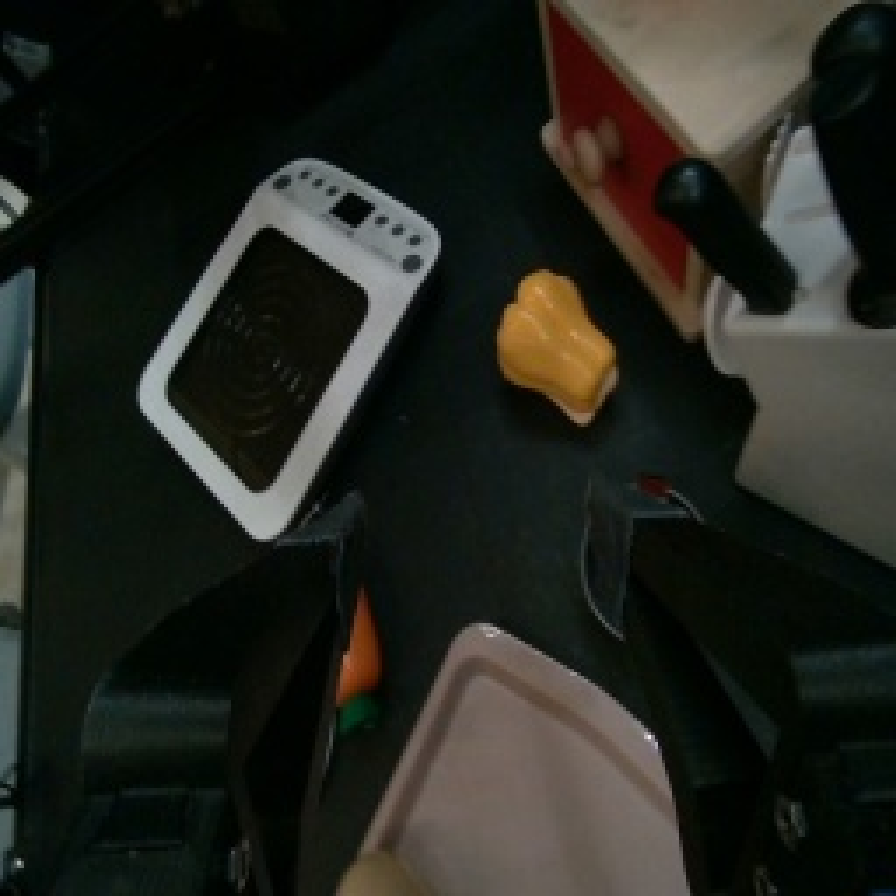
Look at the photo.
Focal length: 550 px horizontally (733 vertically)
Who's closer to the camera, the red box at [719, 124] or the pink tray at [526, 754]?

The red box is in front.

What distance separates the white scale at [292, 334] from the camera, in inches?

I'd estimate 13.7 in.

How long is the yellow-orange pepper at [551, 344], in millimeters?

close to 66 mm

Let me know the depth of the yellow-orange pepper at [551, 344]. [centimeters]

The camera is 28.0 cm from the yellow-orange pepper at [551, 344].

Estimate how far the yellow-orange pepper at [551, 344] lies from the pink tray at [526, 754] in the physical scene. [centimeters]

I'd say 15.2 cm.

